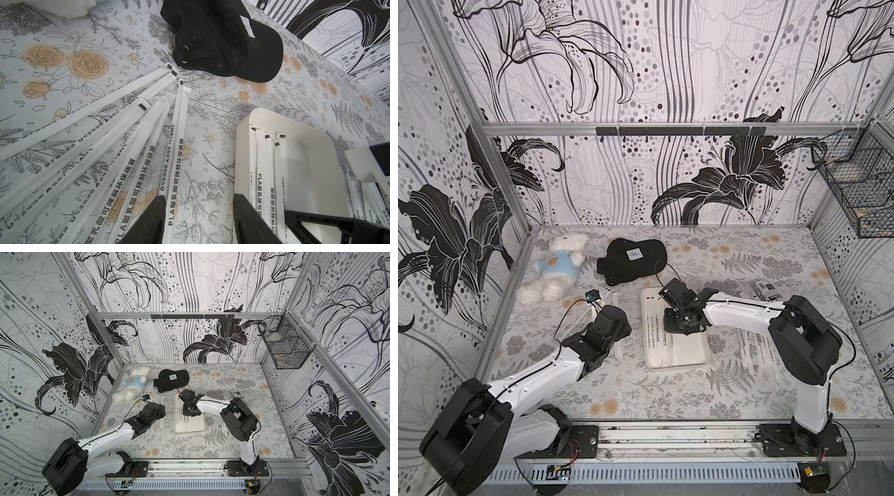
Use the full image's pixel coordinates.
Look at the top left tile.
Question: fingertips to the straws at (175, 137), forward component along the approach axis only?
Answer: 89 mm.

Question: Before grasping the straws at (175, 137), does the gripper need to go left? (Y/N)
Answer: Y.

